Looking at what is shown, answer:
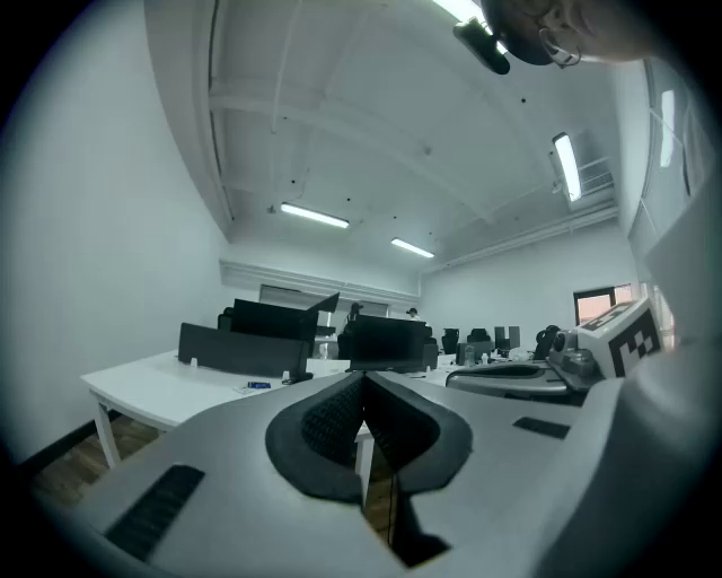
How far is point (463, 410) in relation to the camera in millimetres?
56

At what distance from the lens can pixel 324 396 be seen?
7.3 cm

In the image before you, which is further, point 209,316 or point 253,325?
point 209,316

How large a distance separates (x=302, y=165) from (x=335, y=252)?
225.3 centimetres

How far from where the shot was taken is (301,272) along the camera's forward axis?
3767 mm

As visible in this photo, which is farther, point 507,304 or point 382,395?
point 507,304

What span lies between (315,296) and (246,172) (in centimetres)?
318.1

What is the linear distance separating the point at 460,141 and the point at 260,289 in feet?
15.569

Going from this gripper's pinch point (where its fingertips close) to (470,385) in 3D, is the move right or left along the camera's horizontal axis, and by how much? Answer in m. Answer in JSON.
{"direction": "right", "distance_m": 0.087}

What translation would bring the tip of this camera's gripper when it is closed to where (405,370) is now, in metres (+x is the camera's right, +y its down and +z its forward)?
(0.355, 0.659, 1.229)

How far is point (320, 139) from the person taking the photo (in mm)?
2014

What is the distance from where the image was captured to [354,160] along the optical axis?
92.98 inches

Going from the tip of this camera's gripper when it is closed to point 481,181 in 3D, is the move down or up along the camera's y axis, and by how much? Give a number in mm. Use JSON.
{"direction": "up", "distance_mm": 1853}

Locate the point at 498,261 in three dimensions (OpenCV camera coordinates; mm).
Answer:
(3160, -607, 3347)

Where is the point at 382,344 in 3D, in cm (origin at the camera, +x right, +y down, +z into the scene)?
(13.9, 40.0, 113.9)

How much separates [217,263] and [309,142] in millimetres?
2848

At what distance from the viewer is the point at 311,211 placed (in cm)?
272.6

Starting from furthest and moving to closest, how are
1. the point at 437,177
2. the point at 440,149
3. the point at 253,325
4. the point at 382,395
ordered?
the point at 437,177
the point at 440,149
the point at 253,325
the point at 382,395

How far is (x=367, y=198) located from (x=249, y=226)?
290.0cm

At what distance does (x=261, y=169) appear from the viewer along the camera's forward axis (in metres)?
2.456

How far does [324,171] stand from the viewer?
101.24 inches

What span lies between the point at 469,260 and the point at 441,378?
3693 mm

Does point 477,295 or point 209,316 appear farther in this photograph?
point 477,295

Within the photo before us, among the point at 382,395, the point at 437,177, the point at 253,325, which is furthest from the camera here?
the point at 437,177

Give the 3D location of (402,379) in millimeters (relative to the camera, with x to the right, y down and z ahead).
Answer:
(24, 56, 94)

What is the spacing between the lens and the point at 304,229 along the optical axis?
13.466 feet

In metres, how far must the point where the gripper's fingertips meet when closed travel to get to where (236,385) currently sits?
0.996
